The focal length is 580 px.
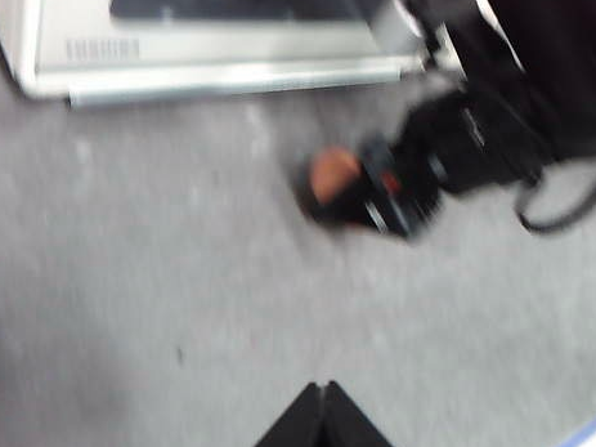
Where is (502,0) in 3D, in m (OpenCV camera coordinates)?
(0.091, -0.098, 0.262)

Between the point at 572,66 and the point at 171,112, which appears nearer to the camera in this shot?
the point at 572,66

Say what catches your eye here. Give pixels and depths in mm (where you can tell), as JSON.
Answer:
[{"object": "oven", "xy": [225, 13]}, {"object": "egg", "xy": [336, 175], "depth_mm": 380}]

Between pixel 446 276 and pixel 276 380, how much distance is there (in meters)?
0.17

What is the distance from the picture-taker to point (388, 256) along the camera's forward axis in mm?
416

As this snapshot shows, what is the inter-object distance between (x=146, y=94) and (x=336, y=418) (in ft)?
1.03

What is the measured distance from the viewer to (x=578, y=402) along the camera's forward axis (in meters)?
0.42

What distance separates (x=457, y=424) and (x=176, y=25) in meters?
0.30

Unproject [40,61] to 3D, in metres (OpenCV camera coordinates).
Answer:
(-0.134, -0.084, 0.318)

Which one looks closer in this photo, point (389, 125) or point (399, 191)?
point (399, 191)

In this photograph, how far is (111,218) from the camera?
342mm

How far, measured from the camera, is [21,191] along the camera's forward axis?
12.93 inches

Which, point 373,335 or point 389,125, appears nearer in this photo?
point 373,335

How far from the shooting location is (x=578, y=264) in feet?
1.65

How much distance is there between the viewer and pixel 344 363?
14.02 inches

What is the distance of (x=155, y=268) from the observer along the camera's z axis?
33.7cm

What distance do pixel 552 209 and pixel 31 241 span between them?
0.43m

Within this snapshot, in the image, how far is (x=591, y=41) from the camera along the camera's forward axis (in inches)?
10.02
